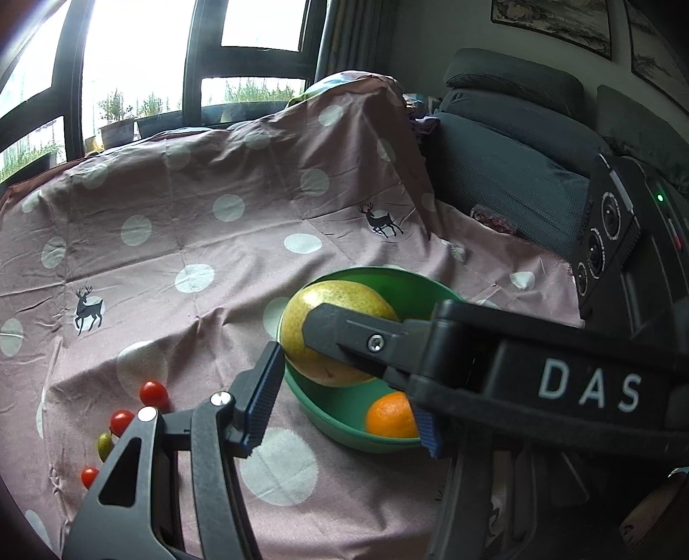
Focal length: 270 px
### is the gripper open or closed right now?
it's partly open, with its jaws spread around a yellow fruit.

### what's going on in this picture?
a black gripper is holding a round yellow fruit over a green bowl with an orange fruit in it, on a cloth-covered surface by a window with some small red fruits off to the left.

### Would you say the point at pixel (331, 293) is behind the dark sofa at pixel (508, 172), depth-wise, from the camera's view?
no

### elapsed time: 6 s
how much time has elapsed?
6 seconds have elapsed.

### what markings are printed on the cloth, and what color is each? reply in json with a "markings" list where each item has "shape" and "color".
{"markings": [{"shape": "round dots", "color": "white"}, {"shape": "deer", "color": "black"}]}

